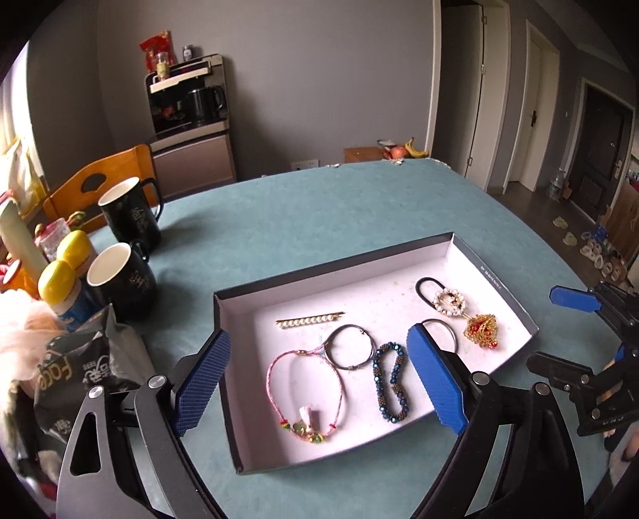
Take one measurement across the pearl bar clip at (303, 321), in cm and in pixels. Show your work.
Physical span ≈ 6.5 cm
Opposite edges: (276, 325), (340, 317)
Span in the image = √((340 - 276)² + (325 - 317)²) = 64 px
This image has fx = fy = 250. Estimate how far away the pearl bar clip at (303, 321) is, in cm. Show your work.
Depth = focal length × physical span / span in the image = 250 × 6.5 / 64 = 25.4 cm
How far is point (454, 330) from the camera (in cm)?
22.3
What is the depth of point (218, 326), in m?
0.206
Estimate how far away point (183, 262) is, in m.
0.316
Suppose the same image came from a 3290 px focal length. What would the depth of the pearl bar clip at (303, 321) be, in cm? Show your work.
Depth = focal length × physical span / span in the image = 3290 × 6.5 / 64 = 334.1 cm
